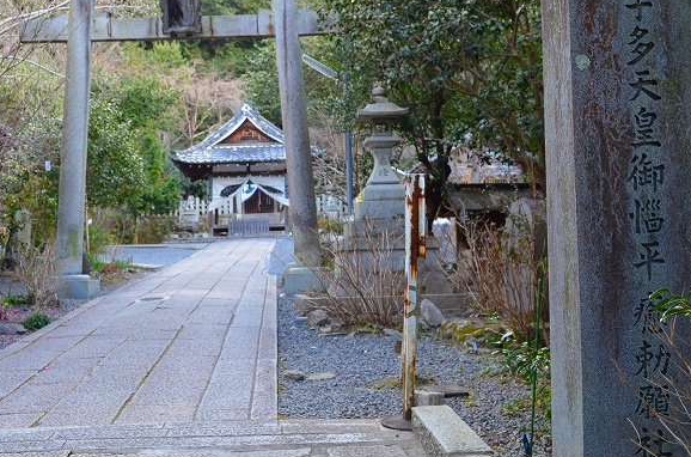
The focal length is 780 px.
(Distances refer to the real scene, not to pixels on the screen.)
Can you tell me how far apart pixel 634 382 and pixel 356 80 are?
889 centimetres

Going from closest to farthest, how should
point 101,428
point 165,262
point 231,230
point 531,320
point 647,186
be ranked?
point 647,186 < point 101,428 < point 531,320 < point 165,262 < point 231,230

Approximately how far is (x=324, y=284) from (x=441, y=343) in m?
2.31

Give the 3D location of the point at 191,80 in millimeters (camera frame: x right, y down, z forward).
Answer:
(-6648, -6389, 33398)

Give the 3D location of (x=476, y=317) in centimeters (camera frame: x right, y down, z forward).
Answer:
(132, 90, 796)

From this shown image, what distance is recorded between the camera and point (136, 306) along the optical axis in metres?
10.2

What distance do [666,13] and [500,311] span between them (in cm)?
397

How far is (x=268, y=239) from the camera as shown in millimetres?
30375

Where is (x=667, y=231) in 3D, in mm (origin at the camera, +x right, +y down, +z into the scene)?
(1119, 10, 2770)

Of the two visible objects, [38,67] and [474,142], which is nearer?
[474,142]

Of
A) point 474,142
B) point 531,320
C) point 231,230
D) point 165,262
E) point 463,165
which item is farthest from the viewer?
point 231,230

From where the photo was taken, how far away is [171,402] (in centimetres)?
505

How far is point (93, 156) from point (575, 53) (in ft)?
46.0

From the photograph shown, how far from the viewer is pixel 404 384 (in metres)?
4.46

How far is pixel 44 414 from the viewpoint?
4725 mm

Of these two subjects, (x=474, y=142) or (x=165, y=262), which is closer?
(x=474, y=142)

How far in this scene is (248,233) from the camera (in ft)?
110

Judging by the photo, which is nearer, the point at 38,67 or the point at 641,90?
the point at 641,90

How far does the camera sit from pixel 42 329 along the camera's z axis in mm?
8338

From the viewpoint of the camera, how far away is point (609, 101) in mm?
2753

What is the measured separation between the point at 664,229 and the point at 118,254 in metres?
17.1

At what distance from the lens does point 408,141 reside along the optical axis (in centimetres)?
1198

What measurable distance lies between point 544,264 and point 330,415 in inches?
71.8
